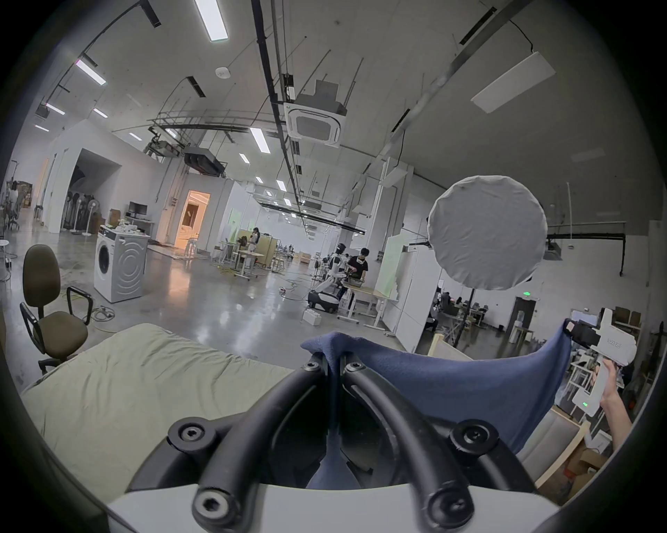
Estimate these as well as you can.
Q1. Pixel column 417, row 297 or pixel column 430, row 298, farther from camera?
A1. Pixel column 417, row 297

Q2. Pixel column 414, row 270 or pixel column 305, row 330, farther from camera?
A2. Pixel column 414, row 270

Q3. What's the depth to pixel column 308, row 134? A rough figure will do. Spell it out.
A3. Ten feet

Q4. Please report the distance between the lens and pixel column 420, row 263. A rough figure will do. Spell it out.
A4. Eleven feet

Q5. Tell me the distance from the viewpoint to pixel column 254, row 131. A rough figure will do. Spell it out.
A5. Eleven feet

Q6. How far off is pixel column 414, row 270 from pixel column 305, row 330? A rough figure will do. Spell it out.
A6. Seven feet

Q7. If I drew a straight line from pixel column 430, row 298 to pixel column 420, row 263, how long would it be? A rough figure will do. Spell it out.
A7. Three feet

